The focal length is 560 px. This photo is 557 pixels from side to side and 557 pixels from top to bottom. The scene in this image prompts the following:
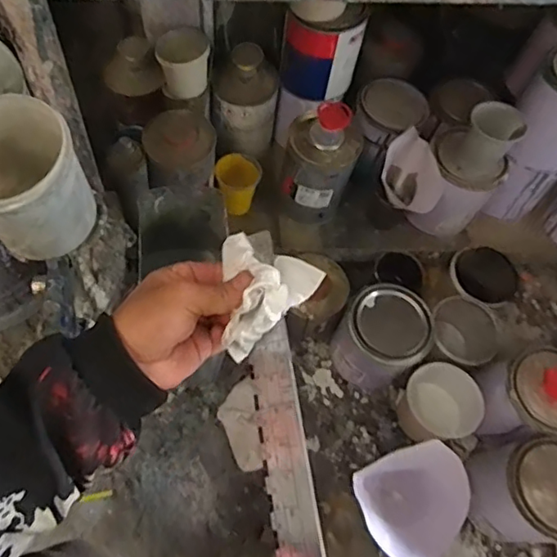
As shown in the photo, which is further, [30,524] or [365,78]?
[365,78]

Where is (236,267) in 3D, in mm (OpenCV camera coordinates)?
(-31, -9, 391)

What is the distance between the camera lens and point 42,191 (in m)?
0.36

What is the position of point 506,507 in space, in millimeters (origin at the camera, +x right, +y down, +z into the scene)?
(264, 267, 738)

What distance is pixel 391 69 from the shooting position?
0.83m

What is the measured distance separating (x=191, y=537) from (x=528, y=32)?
833 millimetres

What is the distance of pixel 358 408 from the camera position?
2.706 feet

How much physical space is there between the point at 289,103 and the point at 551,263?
0.47 m

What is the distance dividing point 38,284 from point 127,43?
0.43 meters

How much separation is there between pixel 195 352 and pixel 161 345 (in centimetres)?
4.8

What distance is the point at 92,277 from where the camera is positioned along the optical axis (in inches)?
25.92

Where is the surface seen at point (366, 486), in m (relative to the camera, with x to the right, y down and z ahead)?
(0.095, 0.236, 0.693)

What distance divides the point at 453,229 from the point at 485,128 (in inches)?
7.22

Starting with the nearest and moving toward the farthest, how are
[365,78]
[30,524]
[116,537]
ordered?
[30,524]
[116,537]
[365,78]

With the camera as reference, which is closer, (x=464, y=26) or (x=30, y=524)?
(x=30, y=524)

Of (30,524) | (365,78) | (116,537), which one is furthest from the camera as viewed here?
(365,78)

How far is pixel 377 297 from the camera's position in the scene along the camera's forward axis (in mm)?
756

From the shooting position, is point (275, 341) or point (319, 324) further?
point (319, 324)

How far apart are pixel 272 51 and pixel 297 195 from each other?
0.734 ft

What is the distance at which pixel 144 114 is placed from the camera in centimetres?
78.8

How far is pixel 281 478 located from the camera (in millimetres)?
364

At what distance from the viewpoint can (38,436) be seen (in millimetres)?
331

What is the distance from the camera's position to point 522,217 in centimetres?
90.9
